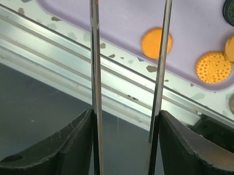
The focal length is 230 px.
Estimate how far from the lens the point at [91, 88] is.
Looks like 37.3 cm.
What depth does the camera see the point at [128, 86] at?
The point at [128, 86] sits about 36.3 cm away.
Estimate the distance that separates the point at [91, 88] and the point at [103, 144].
roughly 12.1 cm
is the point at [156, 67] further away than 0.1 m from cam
yes
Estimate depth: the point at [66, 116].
Its depth is about 40.8 cm.
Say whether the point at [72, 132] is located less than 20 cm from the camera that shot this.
yes
